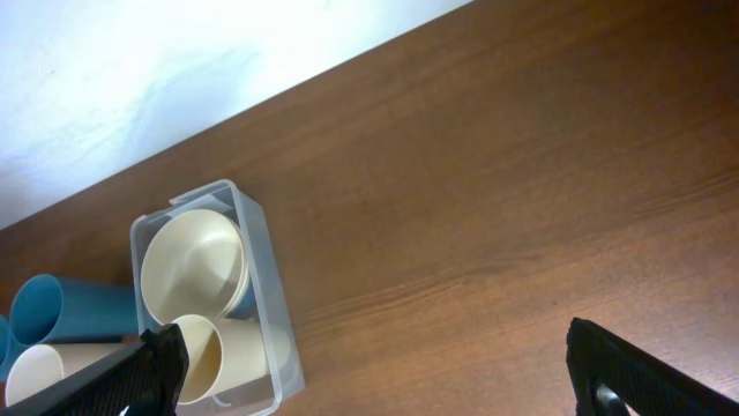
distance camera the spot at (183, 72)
57.8 cm.
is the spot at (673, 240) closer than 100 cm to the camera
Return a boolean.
True
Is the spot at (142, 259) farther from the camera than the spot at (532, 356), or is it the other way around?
The spot at (142, 259).
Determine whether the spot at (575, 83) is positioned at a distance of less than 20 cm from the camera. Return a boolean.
False
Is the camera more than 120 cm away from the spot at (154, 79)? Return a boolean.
False
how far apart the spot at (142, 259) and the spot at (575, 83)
67.8 cm.
